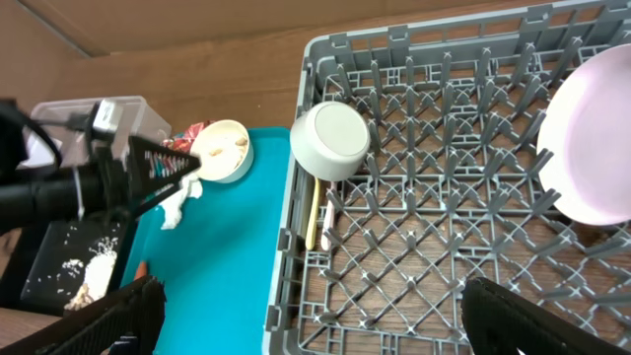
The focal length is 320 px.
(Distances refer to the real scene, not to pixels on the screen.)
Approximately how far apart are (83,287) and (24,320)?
0.143 m

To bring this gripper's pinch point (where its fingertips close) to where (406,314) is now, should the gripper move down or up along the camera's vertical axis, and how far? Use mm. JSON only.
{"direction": "down", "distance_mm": 145}

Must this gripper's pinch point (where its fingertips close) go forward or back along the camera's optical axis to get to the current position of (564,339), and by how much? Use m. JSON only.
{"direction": "back", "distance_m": 0.036}

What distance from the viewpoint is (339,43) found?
1.730 feet

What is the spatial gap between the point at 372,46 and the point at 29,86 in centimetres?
87.8

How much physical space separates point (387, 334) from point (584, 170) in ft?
0.997

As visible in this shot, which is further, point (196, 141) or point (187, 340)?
point (196, 141)

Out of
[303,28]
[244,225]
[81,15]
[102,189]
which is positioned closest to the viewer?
[102,189]

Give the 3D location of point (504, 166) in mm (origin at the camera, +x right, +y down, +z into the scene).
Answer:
(274, -14, 454)

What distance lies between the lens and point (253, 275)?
0.506 meters

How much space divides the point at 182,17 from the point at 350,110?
49.2 cm

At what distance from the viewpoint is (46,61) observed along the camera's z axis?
84.9cm

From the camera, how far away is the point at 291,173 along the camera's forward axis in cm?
44.5

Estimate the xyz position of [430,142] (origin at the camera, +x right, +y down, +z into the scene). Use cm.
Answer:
(18.6, -5.3, 50.2)

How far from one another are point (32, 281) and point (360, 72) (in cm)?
76.1

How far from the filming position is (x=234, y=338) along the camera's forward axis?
18.76 inches

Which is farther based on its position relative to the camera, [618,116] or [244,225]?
[244,225]

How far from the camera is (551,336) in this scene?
6.1cm

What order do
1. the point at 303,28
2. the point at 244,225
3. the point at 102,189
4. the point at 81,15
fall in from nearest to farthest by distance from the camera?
the point at 102,189, the point at 244,225, the point at 303,28, the point at 81,15

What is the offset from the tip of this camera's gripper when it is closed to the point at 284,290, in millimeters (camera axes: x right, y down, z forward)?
(-35, 111, 314)

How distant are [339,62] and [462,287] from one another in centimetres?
40.0

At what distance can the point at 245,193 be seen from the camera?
1.865ft

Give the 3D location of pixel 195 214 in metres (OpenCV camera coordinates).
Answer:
(-0.212, 0.070, 0.583)

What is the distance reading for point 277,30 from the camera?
2.301ft

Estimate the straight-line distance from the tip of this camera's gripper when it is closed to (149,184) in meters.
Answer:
0.290

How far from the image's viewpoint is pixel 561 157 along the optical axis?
39.0cm
